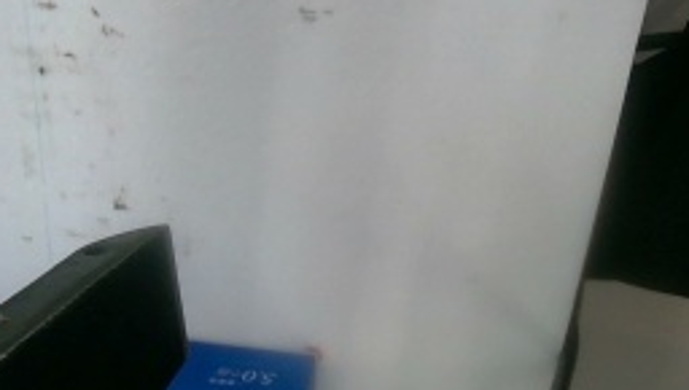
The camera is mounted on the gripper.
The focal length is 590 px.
Give me the range from the camera to the spot at [399, 103].
A. 300 millimeters
B. 99 millimeters
C. 173 millimeters

A

Could you check if the spot at [340, 224] is closer to the camera than 200 millimeters?
A. Yes
B. No

B

How far does the camera sit from the spot at [44, 224]?
A. 862 millimeters
B. 338 millimeters
C. 539 millimeters
D. 1377 millimeters

B

